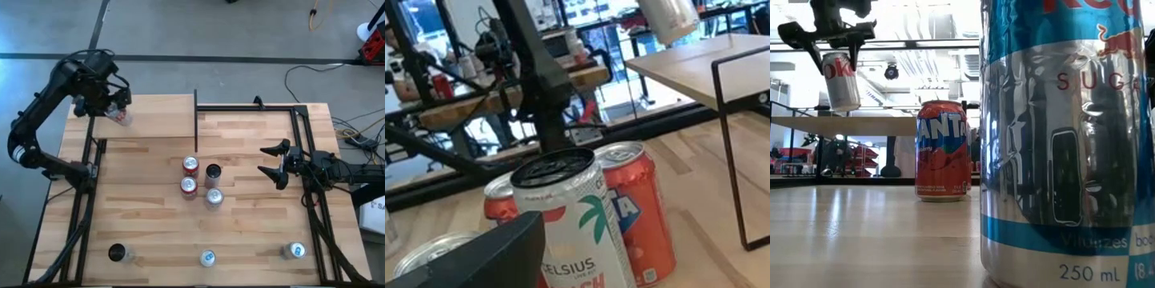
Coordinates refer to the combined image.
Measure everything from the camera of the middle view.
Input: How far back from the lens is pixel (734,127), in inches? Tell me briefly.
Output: Along the camera's viewing axis, pixel (734,127) is 26.7 in out.
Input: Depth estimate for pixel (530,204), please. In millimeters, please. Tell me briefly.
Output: Pixel (530,204) is at a depth of 238 mm.
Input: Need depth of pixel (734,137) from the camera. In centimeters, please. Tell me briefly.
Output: In camera coordinates, pixel (734,137) has a depth of 63.4 cm.
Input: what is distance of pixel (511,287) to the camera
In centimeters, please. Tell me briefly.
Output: The camera is separated from pixel (511,287) by 8.7 cm.
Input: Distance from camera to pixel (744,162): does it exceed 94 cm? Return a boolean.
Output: false
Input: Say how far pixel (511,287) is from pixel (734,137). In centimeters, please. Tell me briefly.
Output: Between pixel (511,287) and pixel (734,137), the distance is 61.0 cm.
